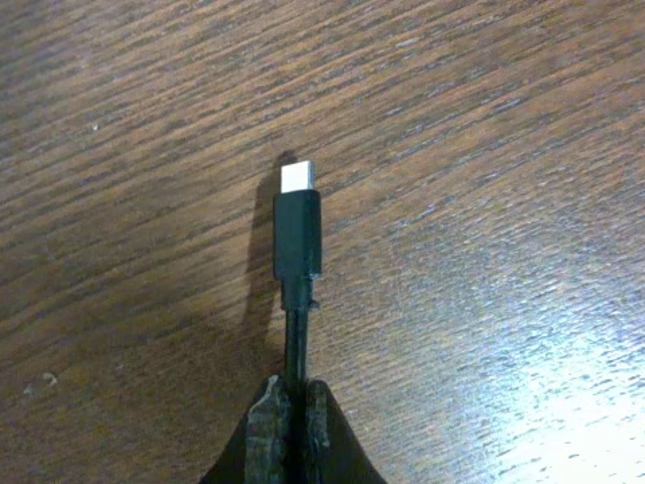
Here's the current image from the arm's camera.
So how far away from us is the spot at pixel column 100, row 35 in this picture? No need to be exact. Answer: Close to 10 centimetres.
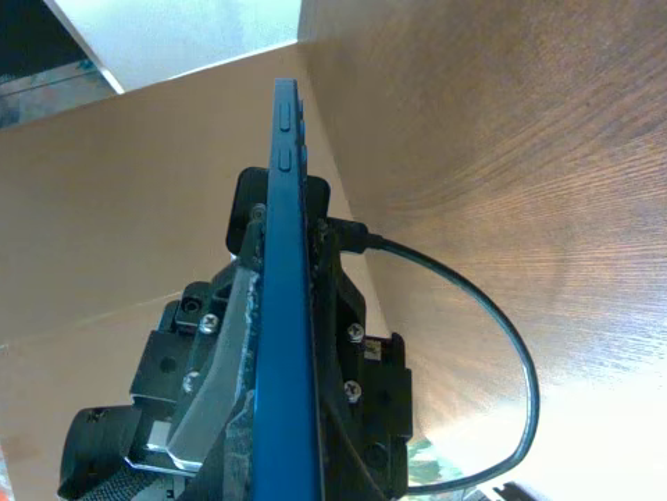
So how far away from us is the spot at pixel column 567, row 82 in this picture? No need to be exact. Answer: Close to 26 centimetres.
